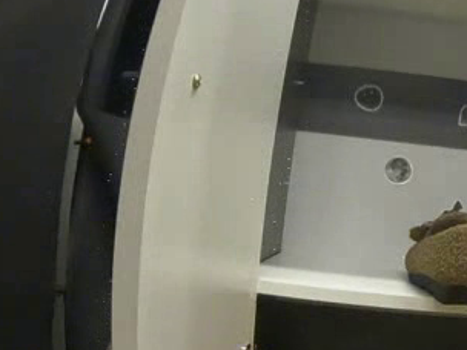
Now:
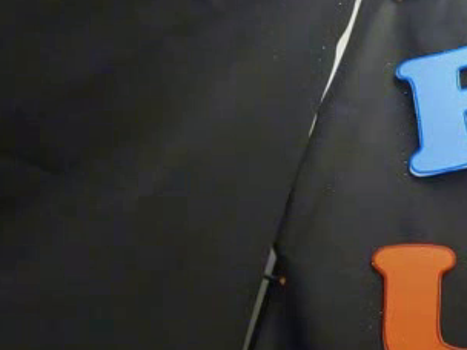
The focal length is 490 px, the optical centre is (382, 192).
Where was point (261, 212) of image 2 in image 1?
[64, 86]
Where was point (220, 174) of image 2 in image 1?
[23, 52]
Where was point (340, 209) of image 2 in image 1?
[131, 75]
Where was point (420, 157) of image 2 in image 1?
hidden
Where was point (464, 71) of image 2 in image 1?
out of view
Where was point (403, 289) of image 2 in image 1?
hidden
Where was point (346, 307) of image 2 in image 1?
hidden
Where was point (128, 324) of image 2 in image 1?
out of view
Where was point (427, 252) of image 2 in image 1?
hidden
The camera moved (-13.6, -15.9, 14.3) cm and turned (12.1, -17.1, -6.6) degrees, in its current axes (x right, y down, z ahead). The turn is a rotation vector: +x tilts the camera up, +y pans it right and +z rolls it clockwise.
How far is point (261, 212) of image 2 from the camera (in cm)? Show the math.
Same point in image 1: (64, 86)
Lens distortion: too large to triangulate
Depth ≈ 95.3 cm
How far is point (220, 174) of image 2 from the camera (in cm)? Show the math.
Same point in image 1: (23, 52)
Lens distortion: too large to triangulate
Depth ≈ 82.2 cm
